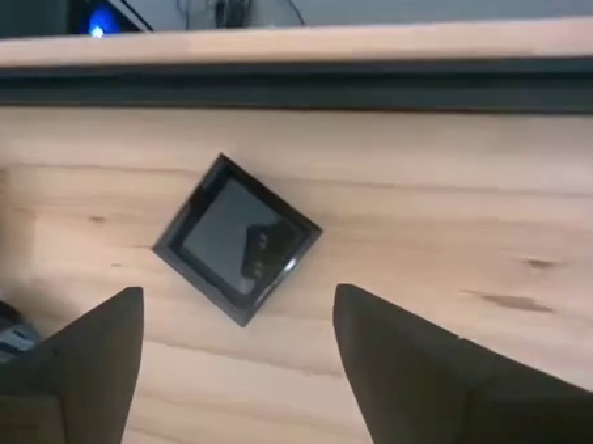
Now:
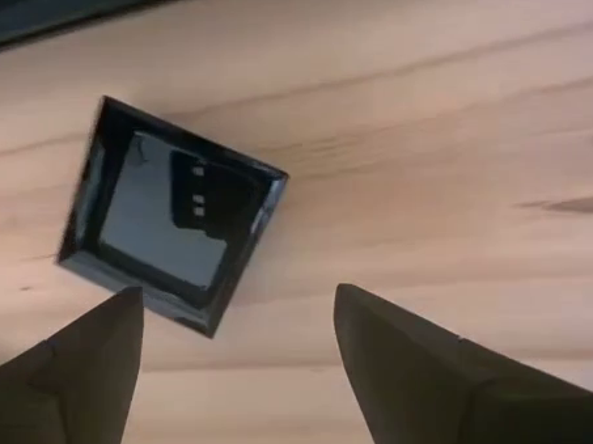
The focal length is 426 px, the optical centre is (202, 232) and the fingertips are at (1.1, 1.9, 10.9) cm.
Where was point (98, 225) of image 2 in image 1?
[184, 235]
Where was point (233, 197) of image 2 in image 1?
[281, 240]
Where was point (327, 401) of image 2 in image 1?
[313, 400]
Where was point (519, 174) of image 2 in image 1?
[467, 270]
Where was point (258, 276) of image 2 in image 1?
[282, 296]
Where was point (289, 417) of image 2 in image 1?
[283, 407]
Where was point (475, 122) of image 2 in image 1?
[449, 230]
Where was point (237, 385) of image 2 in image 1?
[250, 374]
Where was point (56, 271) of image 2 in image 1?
[144, 258]
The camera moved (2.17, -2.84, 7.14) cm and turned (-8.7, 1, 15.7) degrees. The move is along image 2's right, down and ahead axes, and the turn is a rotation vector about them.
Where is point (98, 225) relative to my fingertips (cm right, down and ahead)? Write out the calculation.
Same point in image 1: (184, 235)
Lens distortion: small
Corrected for the turn = (184, 235) rotated by (8.7, -1, -15.7) degrees = (169, 177)
Parallax in x = 169 - 98 = 71 px
Pixels from centre = 169 - 202 = -33 px
Depth = (focal length * move right - pixels from centre * move ahead) / parallax = (426 * 2.17 - (-33) * 7.14) / 71 = (924.42 - (-235.62)) / 71 = 1160.04 / 71 = 16.3 cm
Right of the camera = (x - centre x) * depth / focal length = (98 - 202) * 16.3 / 426 = -4.0 cm
Down from the camera = (y - centre y) * depth / focal length = (225 - 232) * 16.3 / 426 = -0.3 cm
From the fingertips = (right, down, depth) - fingertips = (-4.0, -0.3, 16.3) - (1.1, 1.9, 10.9) = (-5.1, -2.2, 5.4) cm
Between the fingers? no
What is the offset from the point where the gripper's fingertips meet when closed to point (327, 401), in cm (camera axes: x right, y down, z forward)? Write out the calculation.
Same point in image 1: (313, 400)
Lens distortion: small
Corrected for the turn = (313, 400) rotated by (8.7, -1, -15.7) degrees = (332, 296)
Parallax in y = 296 - 401 = -105 px
Pixels from centre = 296 - 232 = 64 px
Depth = (focal length * move down - pixels from centre * move ahead) / parallax = (426 * (-2.84) - 64 * 7.14) / (-105) = (-1209.84 - 456.96) / (-105) = -1666.8 / (-105) = 15.9 cm
Right of the camera = (x - centre x) * depth / focal length = (327 - 202) * 15.9 / 426 = 4.7 cm
Down from the camera = (y - centre y) * depth / focal length = (401 - 232) * 15.9 / 426 = 6.3 cm
From the fingertips = (right, down, depth) - fingertips = (4.7, 6.3, 15.9) - (1.1, 1.9, 10.9) = (3.6, 4.4, 5.0) cm
Between the fingers? no
